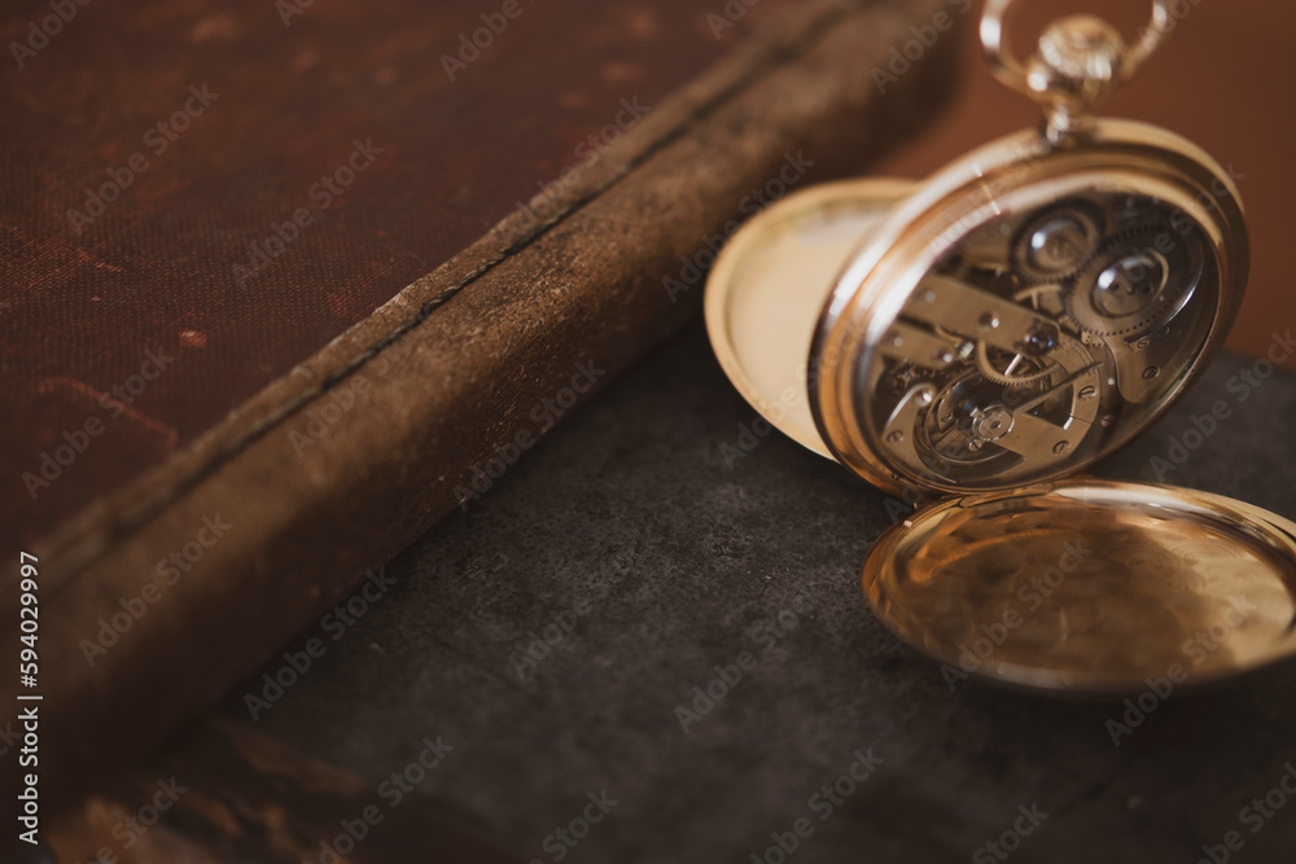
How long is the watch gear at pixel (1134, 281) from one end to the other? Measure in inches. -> 0.6 inches
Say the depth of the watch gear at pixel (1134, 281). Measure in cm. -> 17.5 centimetres
